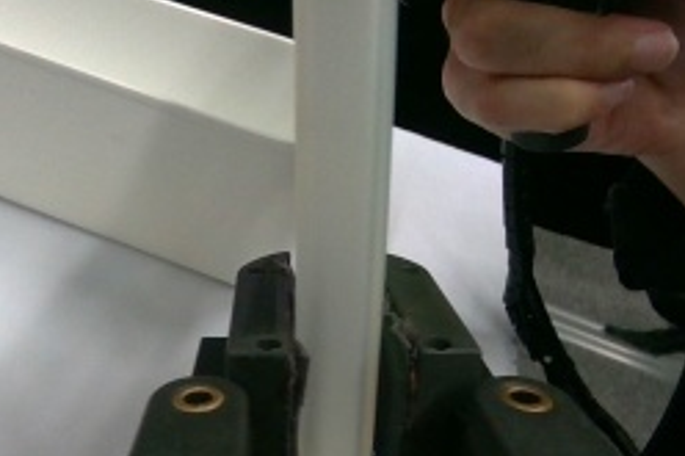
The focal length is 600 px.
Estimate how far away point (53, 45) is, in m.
0.353
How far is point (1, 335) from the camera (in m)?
0.263
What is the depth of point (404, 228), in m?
0.379
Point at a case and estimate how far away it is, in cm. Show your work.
Position in the image: (343, 272)
Edge pixels: (298, 281), (383, 282)
Apparent span = √((383 - 298)² + (282 - 281)²) = 85 px
Actual span ≈ 1.1 cm
Depth = focal length × actual span / apparent span = 600 × 1.1 / 85 = 7.8 cm
